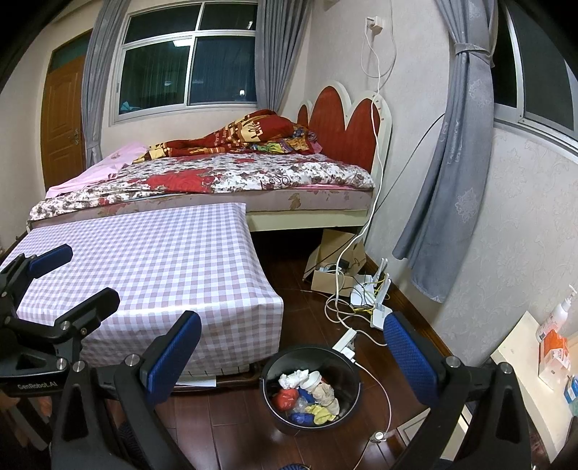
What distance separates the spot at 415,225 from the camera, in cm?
About 70.7 centimetres.
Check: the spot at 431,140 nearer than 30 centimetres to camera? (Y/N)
N
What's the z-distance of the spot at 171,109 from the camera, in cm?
166.3 centimetres or so.
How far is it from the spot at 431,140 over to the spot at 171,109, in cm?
Around 224.3 centimetres.
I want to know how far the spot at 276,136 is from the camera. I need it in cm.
About 149.0 centimetres from the camera.
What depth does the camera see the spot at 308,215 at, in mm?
About 1044 millimetres from the camera.
